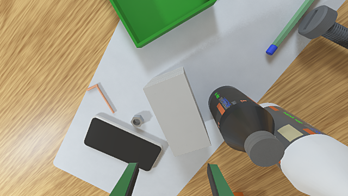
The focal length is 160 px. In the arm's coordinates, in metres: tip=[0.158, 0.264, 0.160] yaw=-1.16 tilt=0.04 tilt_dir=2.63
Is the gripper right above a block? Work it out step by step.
Block: pixel (177, 111)
Spot straight below the gripper: (176, 116)
Gap right in the picture ≈ 0.002 m
Gap up in the picture ≈ 0.007 m
Picture right, in the arm's axes = (cos(yaw), sin(yaw)) = (cos(-1.16), sin(-1.16)) = (0.399, -0.917)
Picture up, in the arm's axes = (-sin(yaw), cos(yaw)) = (0.917, 0.399)
Move = gap right · picture right + gap up · picture up = 0.002 · (0.399, -0.917) + 0.007 · (0.917, 0.399) = (0.007, 0.001) m
New position = tip + move = (0.158, 0.264) + (0.007, 0.001) = (0.165, 0.265) m
Distance to move = √(0.007² + 0.001²) = 0.007 m
Lined up (within 0.02 m)? 0.007 < 0.02, so yes
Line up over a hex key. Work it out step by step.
Hex key: pixel (102, 94)
Spot straight below the gripper: (176, 116)
Gap right in the picture ≈ -0.128 m
Gap up in the picture ≈ 0.006 m
Picture right, in the arm's axes = (cos(yaw), sin(yaw)) = (cos(-1.16), sin(-1.16)) = (0.399, -0.917)
Picture up, in the arm's axes = (-sin(yaw), cos(yaw)) = (0.917, 0.399)
Move = gap right · picture right + gap up · picture up = -0.128 · (0.399, -0.917) + 0.006 · (0.917, 0.399) = (-0.046, 0.120) m
New position = tip + move = (0.158, 0.264) + (-0.046, 0.120) = (0.112, 0.384) m
Distance to move = √((-0.046)² + 0.120²) = 0.129 m
Already lined up (within 0.02 m)? 0.129 ≥ 0.02, so no
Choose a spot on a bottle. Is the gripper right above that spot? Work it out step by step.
Bottle: pixel (246, 126)
Spot straight below the gripper: (176, 116)
Gap right in the picture ≈ 0.071 m
Gap up in the picture ≈ 0.010 m, ignoring height (the point only appears below the landing spot because of the viewpoint)
Picture right, in the arm's axes = (cos(yaw), sin(yaw)) = (cos(-1.16), sin(-1.16)) = (0.399, -0.917)
Picture up, in the arm's axes = (-sin(yaw), cos(yaw)) = (0.917, 0.399)
Move = gap right · picture right + gap up · picture up = 0.071 · (0.399, -0.917) + 0.010 · (0.917, 0.399) = (0.037, -0.061) m
New position = tip + move = (0.158, 0.264) + (0.037, -0.061) = (0.195, 0.203) m
Distance to move = √(0.037² + (-0.061)²) = 0.071 m
Lined up (within 0.02 m)? 0.071 ≥ 0.02, so no
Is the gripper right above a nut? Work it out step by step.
Nut: pixel (136, 123)
Spot straight below the gripper: (176, 116)
Gap right in the picture ≈ -0.073 m
Gap up in the picture ≈ -0.047 m
Picture right, in the arm's axes = (cos(yaw), sin(yaw)) = (cos(-1.16), sin(-1.16)) = (0.399, -0.917)
Picture up, in the arm's axes = (-sin(yaw), cos(yaw)) = (0.917, 0.399)
Move = gap right · picture right + gap up · picture up = -0.073 · (0.399, -0.917) + (-0.047) · (0.917, 0.399) = (-0.072, 0.048) m
New position = tip + move = (0.158, 0.264) + (-0.072, 0.048) = (0.086, 0.312) m
Distance to move = √((-0.072)² + 0.048²) = 0.087 m
Lined up (within 0.02 m)? 0.087 ≥ 0.02, so no
